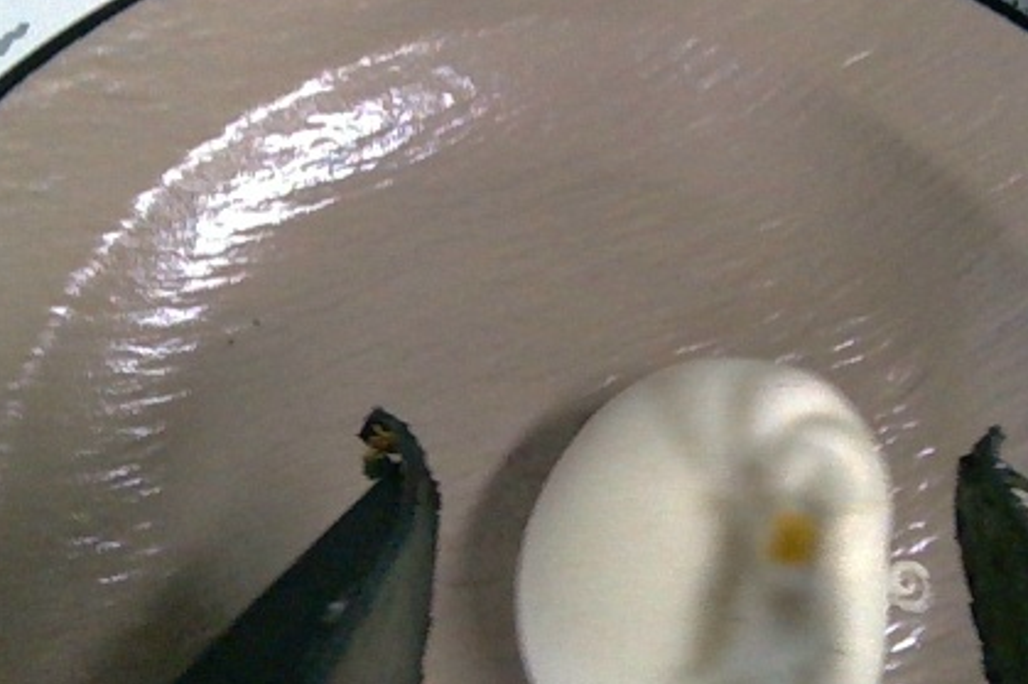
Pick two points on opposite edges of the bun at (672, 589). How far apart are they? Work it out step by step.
True size ≈ 4.7 cm
Opposite edges: (516, 585), (888, 596)
Size in pixels = √((888 - 516)² + (596 - 585)²) = 372 px
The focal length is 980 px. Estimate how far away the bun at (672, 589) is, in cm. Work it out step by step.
Distance from the camera = focal length × true size / size in pixels = 980 × 4.7 / 372 = 12.4 cm
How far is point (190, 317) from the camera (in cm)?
16.3
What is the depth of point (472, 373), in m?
0.162
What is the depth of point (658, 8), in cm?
18.5
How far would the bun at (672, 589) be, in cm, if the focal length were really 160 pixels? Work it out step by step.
Distance from the camera = focal length × true size / size in pixels = 160 × 4.7 / 372 = 2.0 cm
